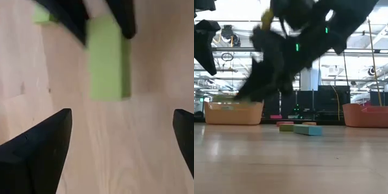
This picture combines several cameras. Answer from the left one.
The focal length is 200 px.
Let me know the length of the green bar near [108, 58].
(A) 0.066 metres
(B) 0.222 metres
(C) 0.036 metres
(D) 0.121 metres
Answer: A
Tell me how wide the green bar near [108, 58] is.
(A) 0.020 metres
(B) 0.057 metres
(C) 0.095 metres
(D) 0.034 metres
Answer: D
